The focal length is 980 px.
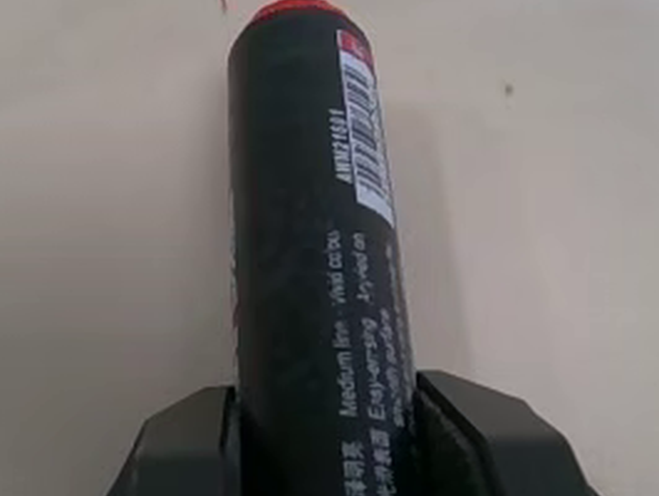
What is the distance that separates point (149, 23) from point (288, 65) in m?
0.043

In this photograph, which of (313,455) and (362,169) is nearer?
(313,455)

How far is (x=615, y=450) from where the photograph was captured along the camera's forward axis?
4.21 inches

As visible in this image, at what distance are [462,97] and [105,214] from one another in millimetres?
53

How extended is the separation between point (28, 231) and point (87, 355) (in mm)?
22

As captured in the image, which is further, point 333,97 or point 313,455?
point 333,97

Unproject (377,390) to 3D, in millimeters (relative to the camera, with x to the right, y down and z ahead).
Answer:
(4, 13, 87)

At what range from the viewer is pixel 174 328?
0.111 meters

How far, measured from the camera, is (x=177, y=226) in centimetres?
12.3

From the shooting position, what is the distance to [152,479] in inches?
2.80

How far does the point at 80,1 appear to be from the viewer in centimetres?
15.3

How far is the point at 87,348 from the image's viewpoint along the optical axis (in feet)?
0.357

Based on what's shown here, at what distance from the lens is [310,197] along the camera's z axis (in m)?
0.103

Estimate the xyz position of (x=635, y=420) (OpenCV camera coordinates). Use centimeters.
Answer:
(3.4, 1.9, 11.0)

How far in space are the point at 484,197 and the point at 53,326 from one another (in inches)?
2.27

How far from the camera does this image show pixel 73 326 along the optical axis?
0.111 meters

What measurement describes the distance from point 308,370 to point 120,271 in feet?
0.125

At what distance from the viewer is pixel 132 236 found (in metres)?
0.121

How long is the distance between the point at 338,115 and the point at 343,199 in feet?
0.043

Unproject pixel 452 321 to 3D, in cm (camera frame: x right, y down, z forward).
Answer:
(1.4, 0.9, 11.7)
